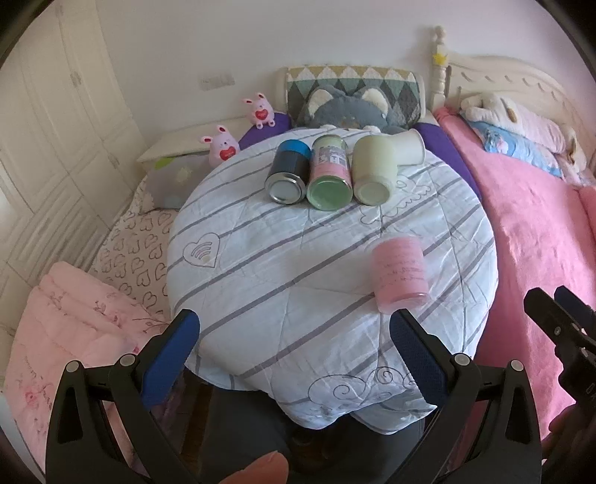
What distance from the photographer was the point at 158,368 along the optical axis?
66mm

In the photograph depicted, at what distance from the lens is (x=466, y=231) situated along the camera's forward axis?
276 millimetres

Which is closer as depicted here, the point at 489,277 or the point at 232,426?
the point at 489,277

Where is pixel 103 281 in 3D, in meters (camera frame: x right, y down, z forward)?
(-1.003, 0.192, 0.892)

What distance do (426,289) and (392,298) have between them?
37mm

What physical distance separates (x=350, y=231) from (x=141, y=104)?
2.009 metres

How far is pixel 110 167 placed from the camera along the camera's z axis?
1331 mm

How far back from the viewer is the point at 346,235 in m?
0.308

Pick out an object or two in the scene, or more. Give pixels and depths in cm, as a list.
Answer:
- white paper cup (409, 146): 34.7 cm
- pale green jar (374, 169): 29.9 cm
- round table (260, 260): 29.9 cm
- pink cup (400, 275): 20.0 cm

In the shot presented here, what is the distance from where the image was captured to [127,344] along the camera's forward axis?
46.1 cm

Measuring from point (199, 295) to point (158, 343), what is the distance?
216 mm

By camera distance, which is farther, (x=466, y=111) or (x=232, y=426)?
(x=466, y=111)

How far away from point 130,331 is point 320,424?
0.581 meters

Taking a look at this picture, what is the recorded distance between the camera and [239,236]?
1.090ft

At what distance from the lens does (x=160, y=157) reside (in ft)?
4.106

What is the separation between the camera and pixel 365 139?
13.21 inches

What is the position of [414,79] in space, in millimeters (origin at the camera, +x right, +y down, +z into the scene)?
(595, -816, 787)

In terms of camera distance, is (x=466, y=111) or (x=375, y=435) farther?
(x=466, y=111)
